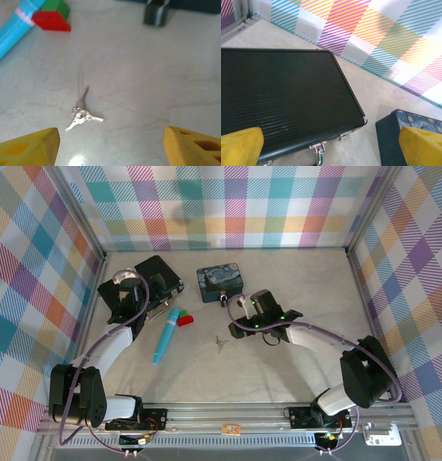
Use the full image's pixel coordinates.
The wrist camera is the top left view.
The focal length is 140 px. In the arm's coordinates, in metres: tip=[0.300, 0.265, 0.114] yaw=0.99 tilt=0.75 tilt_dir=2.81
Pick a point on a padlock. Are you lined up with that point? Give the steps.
Padlock: pixel (155, 14)
Spot straight below the gripper: (127, 127)
Error right in the image ~ 0.049 m
Error up in the image ~ 0.149 m
Image right, in the arm's axes = (cos(yaw), sin(yaw)) = (cos(0.99), sin(0.99)) = (0.549, 0.836)
Image up, in the arm's axes = (-sin(yaw), cos(yaw)) = (-0.836, 0.549)
Move = error right * image right + error up * image up = 0.049 * (0.549, 0.836) + 0.149 * (-0.836, 0.549) = (-0.098, 0.123) m
Target = tip + move = (0.300, 0.265) + (-0.098, 0.123) = (0.202, 0.388) m
Length of the move = sqrt((-0.098)**2 + 0.123**2) = 0.157 m
Lined up (within 0.02 m)? 0.157 >= 0.02, so no
